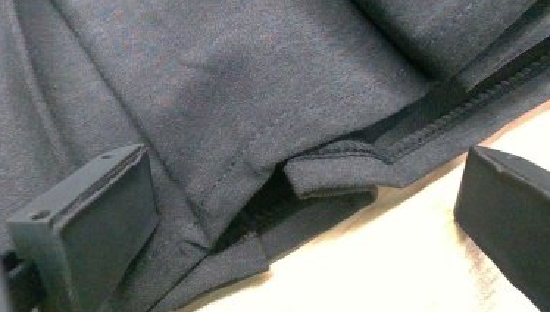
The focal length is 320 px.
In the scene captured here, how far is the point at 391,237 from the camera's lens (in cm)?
9.3

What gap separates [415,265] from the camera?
0.09m

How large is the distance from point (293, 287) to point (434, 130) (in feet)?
0.20

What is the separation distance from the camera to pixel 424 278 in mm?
88

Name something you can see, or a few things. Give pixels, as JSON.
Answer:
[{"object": "hem", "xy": [334, 178]}, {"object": "skirt", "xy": [231, 81]}]

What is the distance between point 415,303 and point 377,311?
0.01 m

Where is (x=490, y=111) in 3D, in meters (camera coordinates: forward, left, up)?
(0.097, -0.067, 0.014)

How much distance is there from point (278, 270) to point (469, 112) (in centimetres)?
7.5

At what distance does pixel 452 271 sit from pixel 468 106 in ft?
0.17

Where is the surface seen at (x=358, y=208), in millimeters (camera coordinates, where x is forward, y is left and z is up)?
(89, -23, -15)

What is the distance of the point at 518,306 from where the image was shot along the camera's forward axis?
84 millimetres

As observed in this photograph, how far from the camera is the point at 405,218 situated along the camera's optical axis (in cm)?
9.4

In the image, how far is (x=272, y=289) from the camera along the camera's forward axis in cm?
8.3

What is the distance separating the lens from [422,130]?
0.09 m

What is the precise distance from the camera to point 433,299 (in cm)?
8.6
